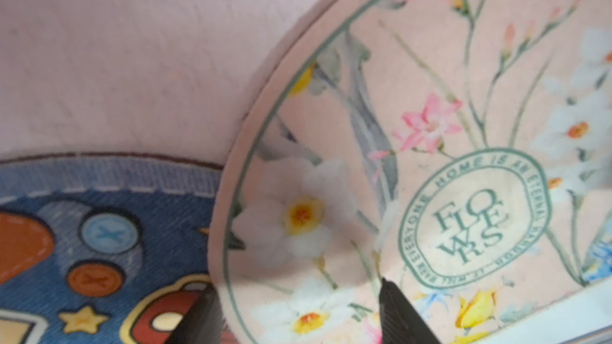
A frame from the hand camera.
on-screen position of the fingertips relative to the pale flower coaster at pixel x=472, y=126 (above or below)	Below
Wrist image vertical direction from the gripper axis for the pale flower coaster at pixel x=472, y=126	Up
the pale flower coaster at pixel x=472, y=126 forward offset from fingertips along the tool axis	0.6 in
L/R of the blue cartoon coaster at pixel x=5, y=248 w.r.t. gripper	Left
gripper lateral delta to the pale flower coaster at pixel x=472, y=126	Right 2.0 in
